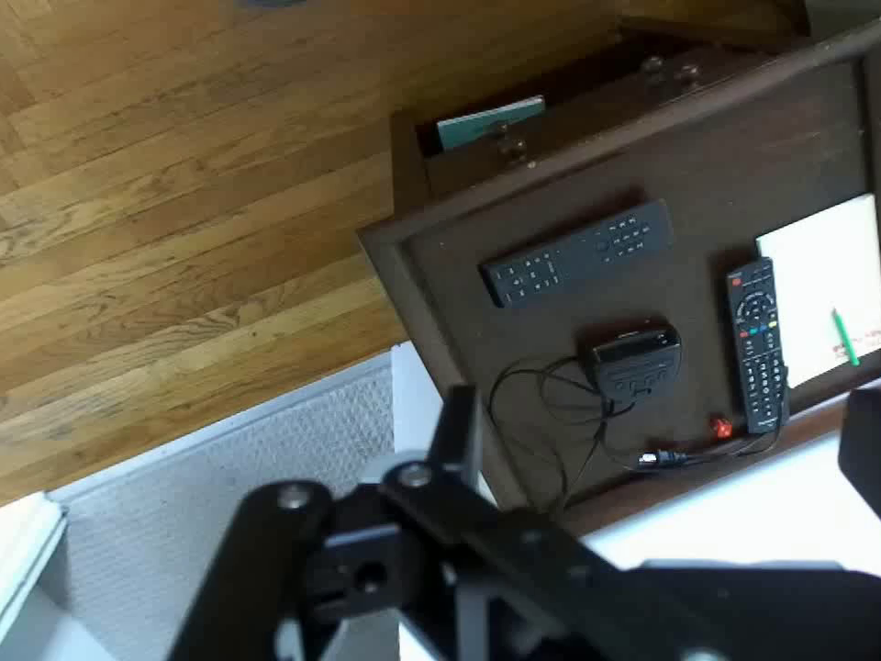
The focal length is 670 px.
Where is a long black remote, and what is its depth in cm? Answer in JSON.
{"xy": [749, 281], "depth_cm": 66.8}
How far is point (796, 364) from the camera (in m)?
0.748
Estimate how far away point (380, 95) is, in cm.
116.8
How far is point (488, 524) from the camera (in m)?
0.096
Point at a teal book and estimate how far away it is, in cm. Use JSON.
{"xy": [467, 122], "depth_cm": 98.8}
